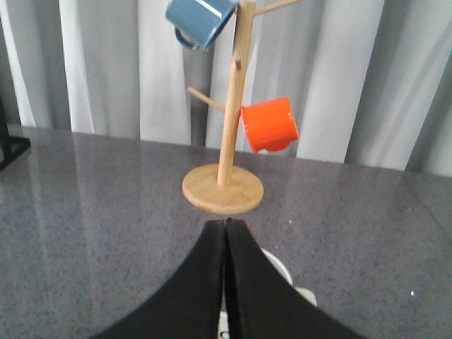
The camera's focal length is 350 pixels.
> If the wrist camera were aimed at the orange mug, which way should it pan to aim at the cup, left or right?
left
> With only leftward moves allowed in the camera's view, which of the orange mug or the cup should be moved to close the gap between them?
the orange mug
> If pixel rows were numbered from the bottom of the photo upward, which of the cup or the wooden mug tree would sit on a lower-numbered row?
the wooden mug tree
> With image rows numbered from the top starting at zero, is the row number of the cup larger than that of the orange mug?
no
